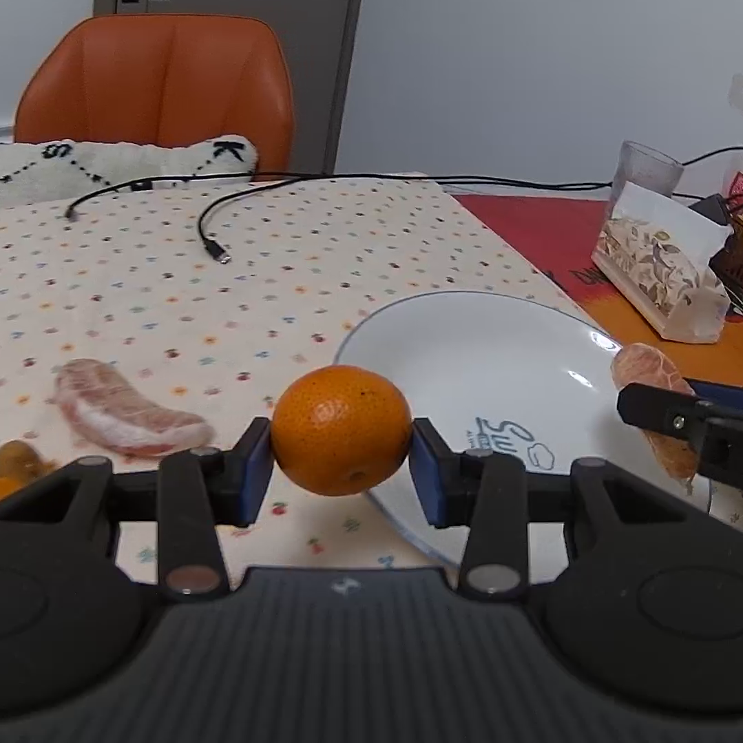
the large orange seen at [340, 430] width estimate: 0.038 m
the white plate vs the large orange seen at [340, 430] farther: the white plate
